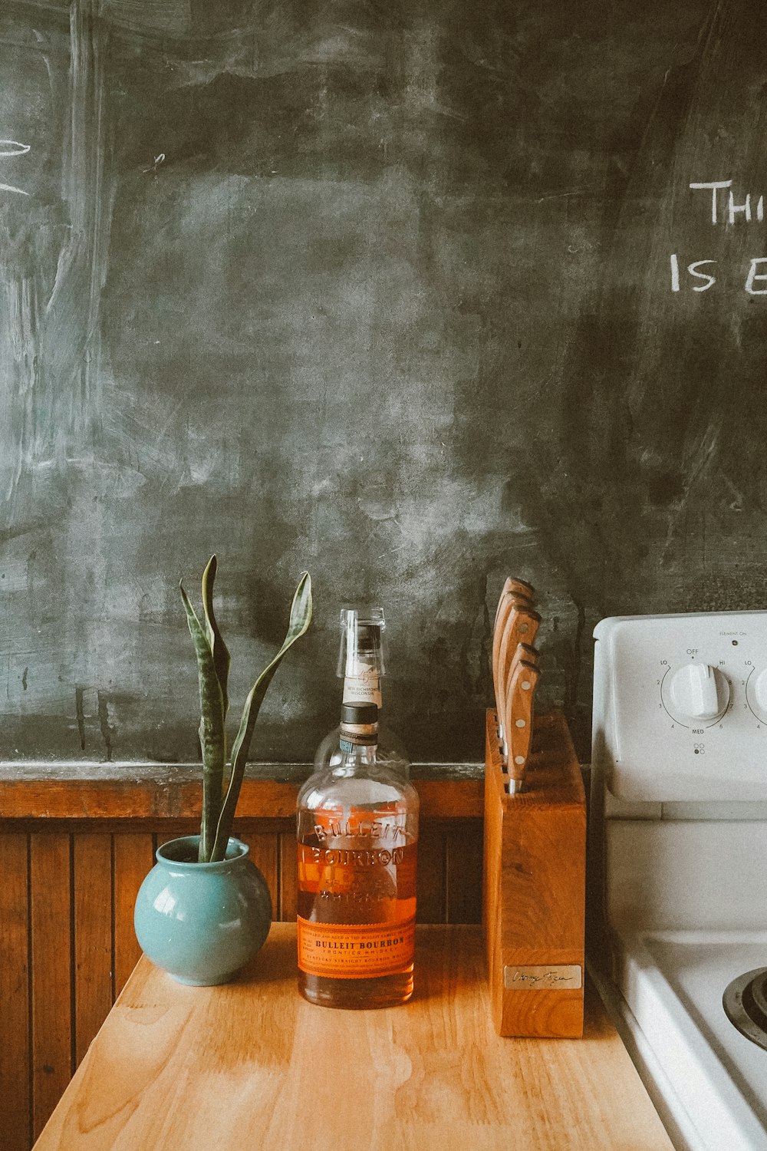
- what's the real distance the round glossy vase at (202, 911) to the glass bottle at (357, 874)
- 11.4 cm
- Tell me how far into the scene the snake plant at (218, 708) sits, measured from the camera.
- 94.3 cm
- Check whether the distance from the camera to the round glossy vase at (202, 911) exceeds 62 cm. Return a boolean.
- true
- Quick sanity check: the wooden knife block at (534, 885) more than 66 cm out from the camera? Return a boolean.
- true
